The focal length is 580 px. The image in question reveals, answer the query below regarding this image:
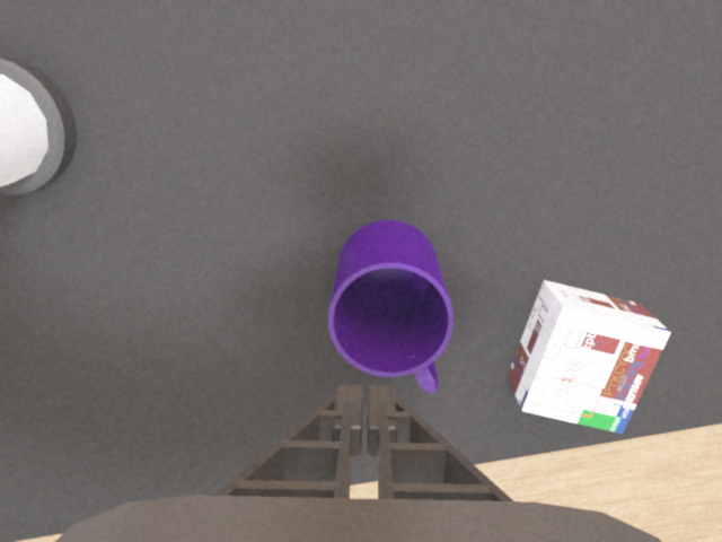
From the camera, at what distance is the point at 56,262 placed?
436 mm

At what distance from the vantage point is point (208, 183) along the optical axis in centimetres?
41.3

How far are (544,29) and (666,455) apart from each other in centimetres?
145.5

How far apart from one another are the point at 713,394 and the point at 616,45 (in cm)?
28.0

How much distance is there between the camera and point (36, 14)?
378mm

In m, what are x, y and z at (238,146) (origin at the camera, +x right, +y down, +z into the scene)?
(-0.085, -0.086, 0.403)

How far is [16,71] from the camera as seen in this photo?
1.218 ft

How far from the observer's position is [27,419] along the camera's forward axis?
48.5 centimetres

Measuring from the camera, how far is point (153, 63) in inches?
15.21

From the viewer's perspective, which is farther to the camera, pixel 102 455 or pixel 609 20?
pixel 102 455

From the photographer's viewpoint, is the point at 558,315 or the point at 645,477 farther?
the point at 645,477

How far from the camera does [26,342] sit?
46.0cm

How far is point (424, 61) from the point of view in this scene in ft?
1.252

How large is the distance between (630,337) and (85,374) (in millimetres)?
411

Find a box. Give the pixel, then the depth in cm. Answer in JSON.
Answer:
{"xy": [586, 357], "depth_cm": 39.6}

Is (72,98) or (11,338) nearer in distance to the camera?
(72,98)

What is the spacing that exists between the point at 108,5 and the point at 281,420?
326mm

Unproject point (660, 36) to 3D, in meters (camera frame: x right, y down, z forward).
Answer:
(0.191, -0.149, 0.373)

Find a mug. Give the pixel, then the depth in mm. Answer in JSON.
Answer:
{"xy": [390, 303], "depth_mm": 436}
